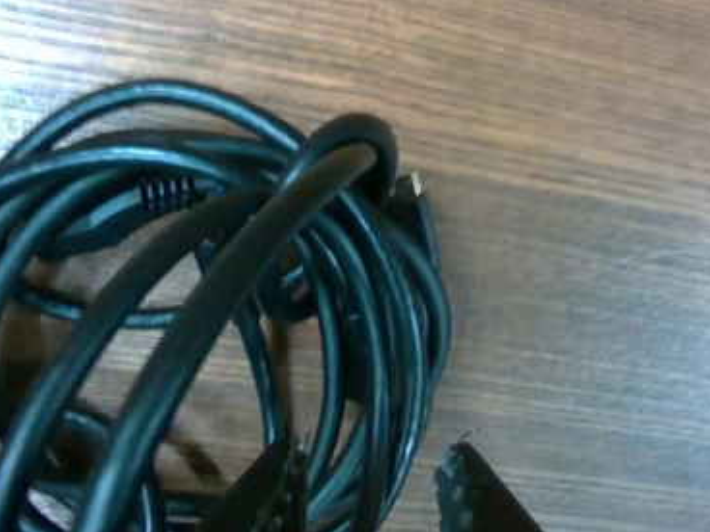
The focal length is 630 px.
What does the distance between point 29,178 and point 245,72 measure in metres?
0.059

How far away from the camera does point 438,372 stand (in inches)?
6.06

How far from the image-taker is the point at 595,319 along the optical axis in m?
0.177

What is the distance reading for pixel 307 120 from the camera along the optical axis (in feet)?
0.543

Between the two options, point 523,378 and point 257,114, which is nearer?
point 257,114

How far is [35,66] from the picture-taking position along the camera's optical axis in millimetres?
157

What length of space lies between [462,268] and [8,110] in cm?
12.3

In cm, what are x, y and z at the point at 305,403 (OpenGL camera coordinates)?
(-1.3, -3.7, -16.8)

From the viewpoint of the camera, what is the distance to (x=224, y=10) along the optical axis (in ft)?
0.530

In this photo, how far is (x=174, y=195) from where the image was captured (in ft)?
0.484

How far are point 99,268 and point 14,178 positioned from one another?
0.033 metres

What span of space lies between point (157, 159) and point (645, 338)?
141mm

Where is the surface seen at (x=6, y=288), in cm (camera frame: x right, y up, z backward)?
(-7.6, -0.5, -14.0)

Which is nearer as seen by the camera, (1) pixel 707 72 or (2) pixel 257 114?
(2) pixel 257 114

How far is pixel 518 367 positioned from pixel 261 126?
0.313ft

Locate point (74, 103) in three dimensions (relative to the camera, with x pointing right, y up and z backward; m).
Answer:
(-0.067, 0.039, -0.152)

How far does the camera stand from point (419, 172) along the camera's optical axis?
0.169 m

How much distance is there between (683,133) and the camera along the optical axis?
178 mm

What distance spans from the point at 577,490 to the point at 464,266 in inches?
2.89

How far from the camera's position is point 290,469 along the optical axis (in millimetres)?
89
